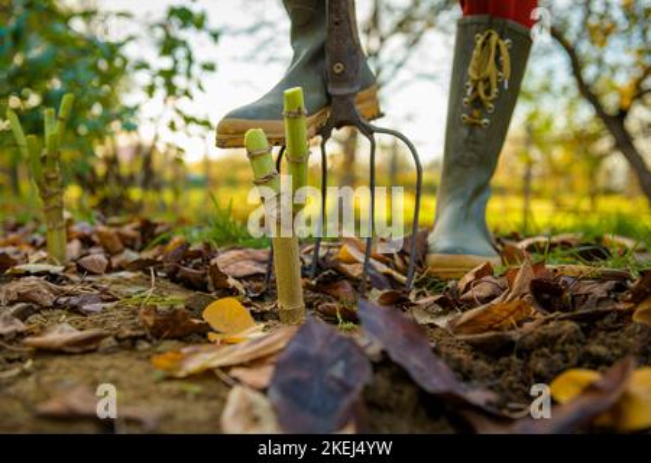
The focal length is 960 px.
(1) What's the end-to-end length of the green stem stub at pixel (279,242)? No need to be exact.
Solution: 8 in
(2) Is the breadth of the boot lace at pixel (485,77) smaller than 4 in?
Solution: yes
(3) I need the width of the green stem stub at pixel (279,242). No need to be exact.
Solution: 1 in
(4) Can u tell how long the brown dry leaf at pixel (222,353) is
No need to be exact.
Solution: 5 in
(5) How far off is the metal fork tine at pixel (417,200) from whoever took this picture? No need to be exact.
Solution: 45 in
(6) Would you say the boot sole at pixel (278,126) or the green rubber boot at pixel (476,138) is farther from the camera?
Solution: the green rubber boot
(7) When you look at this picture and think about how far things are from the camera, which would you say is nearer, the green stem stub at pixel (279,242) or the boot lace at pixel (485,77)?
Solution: the green stem stub
